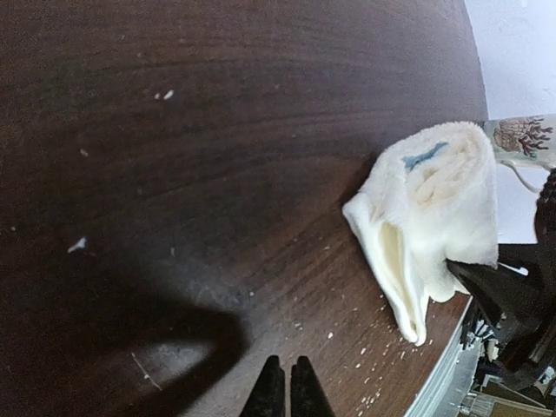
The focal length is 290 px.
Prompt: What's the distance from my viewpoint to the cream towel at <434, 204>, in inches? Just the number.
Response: 5.5

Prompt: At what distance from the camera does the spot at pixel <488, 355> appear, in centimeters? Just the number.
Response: 69.2

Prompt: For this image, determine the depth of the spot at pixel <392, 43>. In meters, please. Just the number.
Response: 0.162

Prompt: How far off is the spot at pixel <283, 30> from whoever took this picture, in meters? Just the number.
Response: 0.101

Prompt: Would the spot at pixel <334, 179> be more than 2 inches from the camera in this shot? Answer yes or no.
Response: yes

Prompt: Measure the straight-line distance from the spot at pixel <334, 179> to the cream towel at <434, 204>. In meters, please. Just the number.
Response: 0.058

